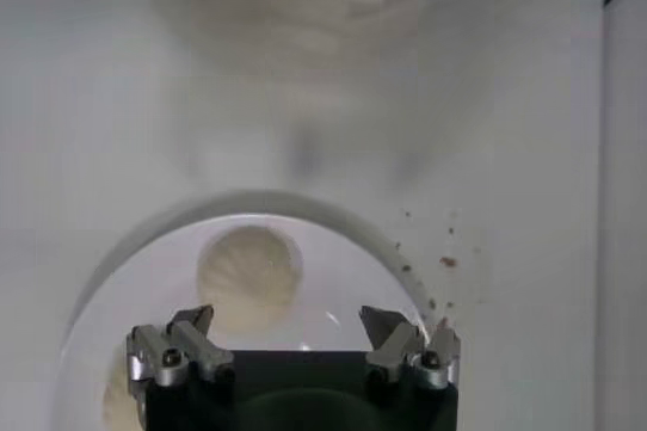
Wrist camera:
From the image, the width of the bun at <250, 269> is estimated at 0.087 metres.
